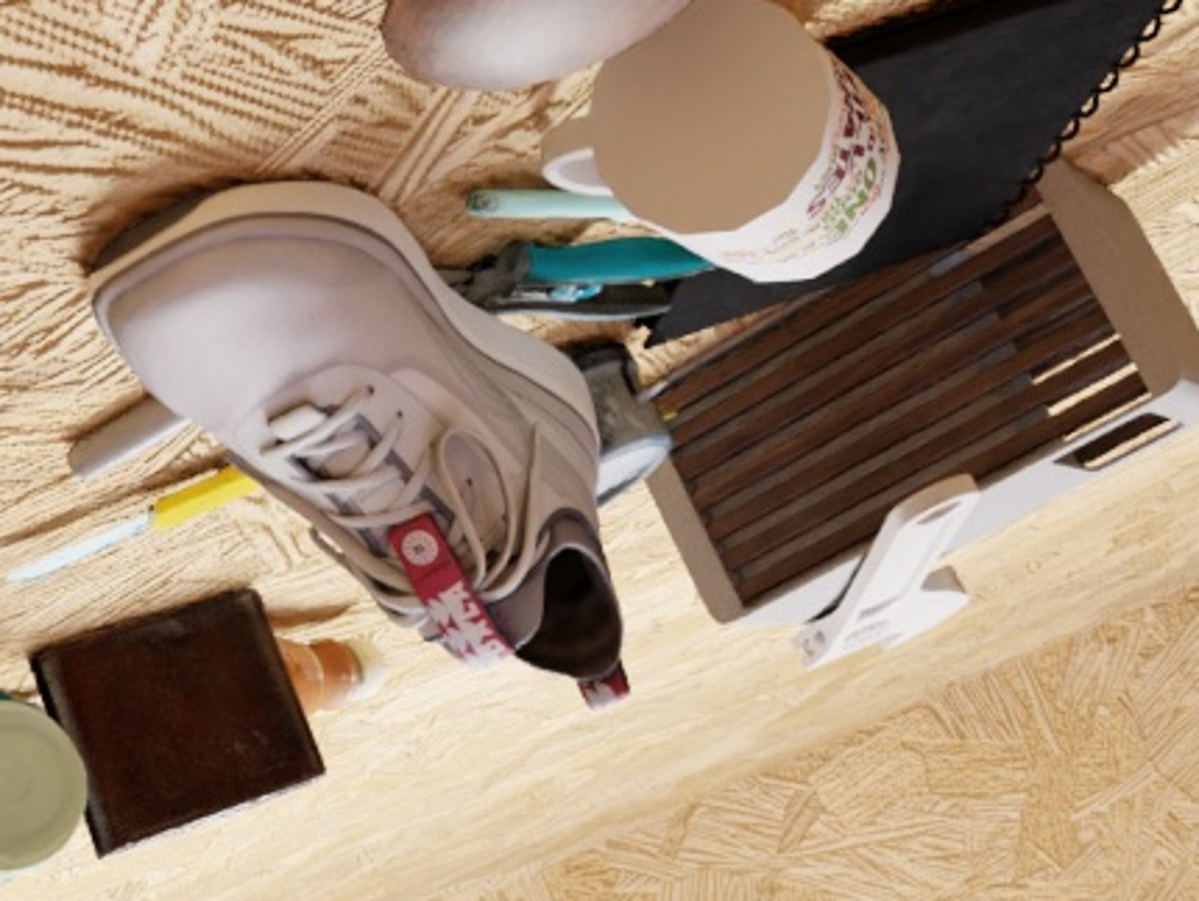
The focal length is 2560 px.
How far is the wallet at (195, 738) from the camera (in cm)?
118.2
